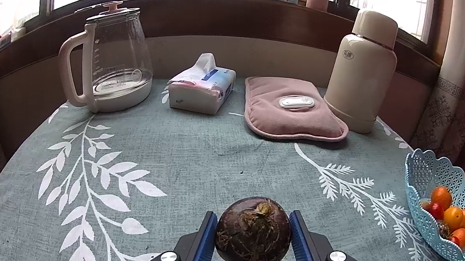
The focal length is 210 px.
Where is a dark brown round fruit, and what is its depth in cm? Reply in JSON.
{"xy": [252, 240], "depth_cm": 10.0}
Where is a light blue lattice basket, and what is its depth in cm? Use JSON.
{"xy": [426, 173], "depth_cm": 27.1}
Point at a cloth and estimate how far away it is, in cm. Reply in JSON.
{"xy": [136, 177], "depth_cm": 22.2}
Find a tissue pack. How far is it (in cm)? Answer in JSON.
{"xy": [202, 88], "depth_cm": 33.1}
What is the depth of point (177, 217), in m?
0.194
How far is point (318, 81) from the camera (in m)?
0.595
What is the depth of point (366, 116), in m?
0.376
